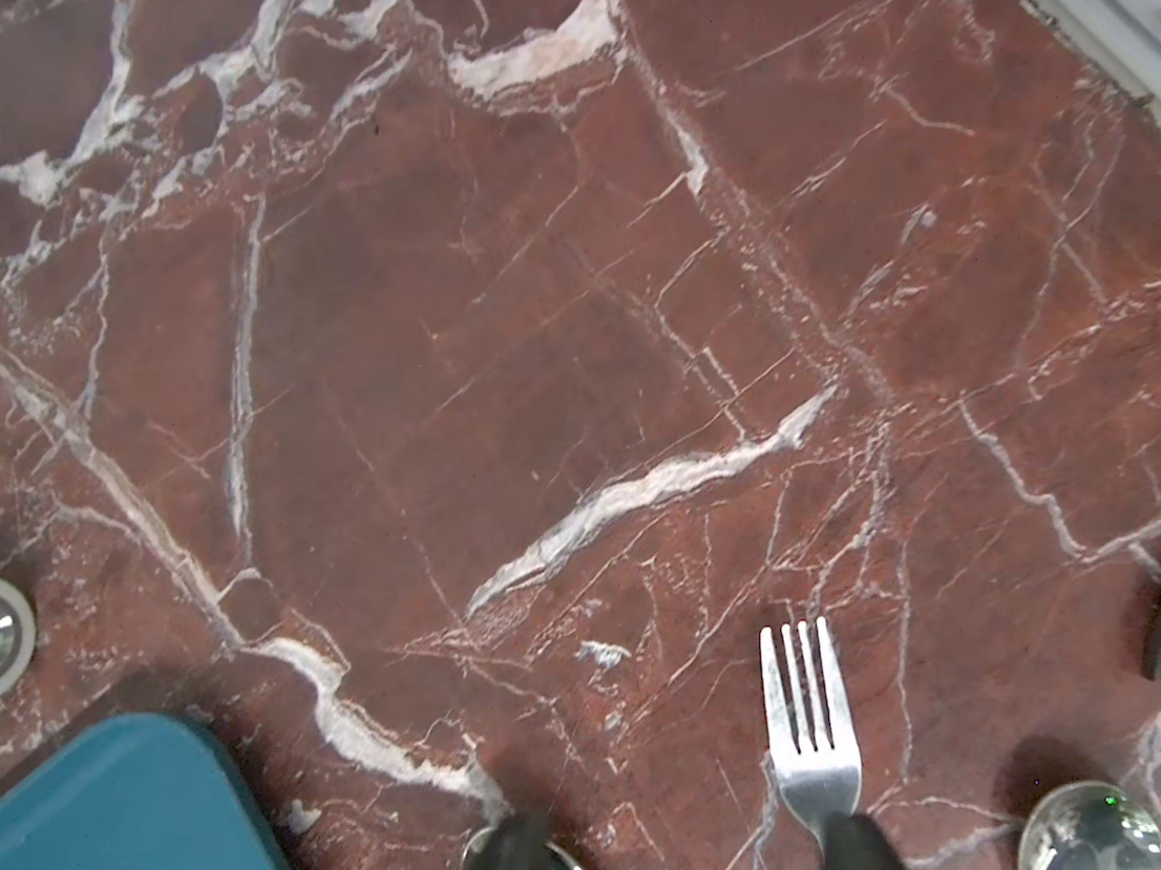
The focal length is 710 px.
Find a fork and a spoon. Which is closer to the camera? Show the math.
Fork: at (814, 747), depth ≈ 20.0 cm
Spoon: at (1093, 852), depth ≈ 17.3 cm
Compare the depths: 17.3 < 20.0
Closer: spoon
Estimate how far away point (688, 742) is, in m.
0.21
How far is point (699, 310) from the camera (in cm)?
22.6
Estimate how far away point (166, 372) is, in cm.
24.8
